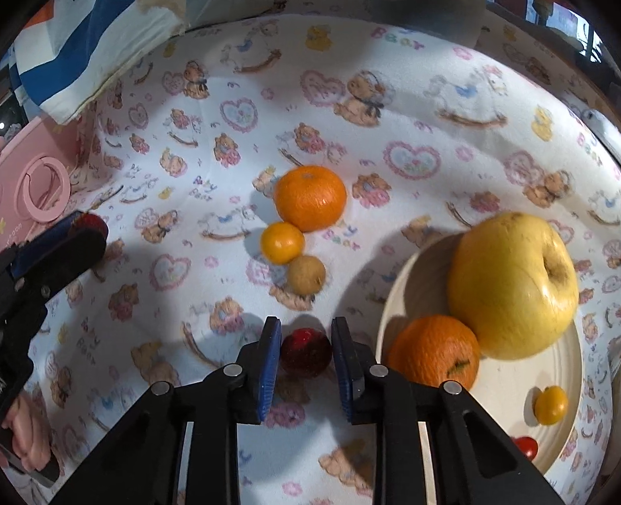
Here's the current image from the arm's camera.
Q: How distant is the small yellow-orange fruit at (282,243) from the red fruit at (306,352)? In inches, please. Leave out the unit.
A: 2.6
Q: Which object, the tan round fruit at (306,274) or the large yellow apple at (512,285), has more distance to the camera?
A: tan round fruit
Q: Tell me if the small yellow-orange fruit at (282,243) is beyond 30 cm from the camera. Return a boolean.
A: False
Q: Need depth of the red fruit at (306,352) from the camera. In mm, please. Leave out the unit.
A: 113
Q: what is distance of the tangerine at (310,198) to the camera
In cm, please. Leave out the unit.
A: 15.3
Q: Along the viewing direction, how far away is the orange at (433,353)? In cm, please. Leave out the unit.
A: 8.9
